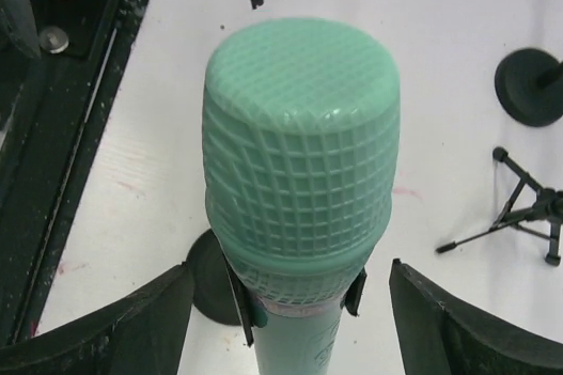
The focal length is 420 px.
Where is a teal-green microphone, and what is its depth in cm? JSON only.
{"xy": [301, 94], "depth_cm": 7.7}
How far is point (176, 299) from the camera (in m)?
0.132
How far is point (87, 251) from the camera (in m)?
0.421
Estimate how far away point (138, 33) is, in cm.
46.8
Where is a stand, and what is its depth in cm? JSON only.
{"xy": [551, 206], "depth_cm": 42.6}
